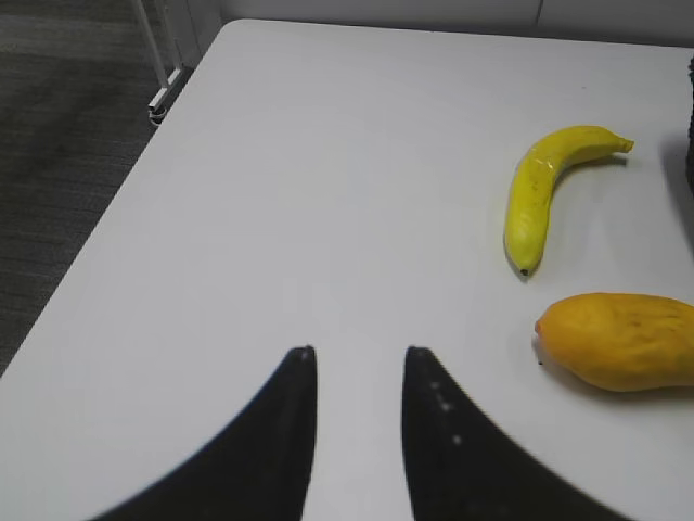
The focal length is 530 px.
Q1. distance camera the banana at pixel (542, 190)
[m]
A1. 0.398

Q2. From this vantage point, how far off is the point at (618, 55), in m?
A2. 0.546

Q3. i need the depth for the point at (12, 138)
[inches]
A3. 67.5

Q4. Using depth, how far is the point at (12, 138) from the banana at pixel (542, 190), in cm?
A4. 181.3

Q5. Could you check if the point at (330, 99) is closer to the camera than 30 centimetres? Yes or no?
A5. No

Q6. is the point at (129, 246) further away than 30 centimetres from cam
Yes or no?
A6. Yes

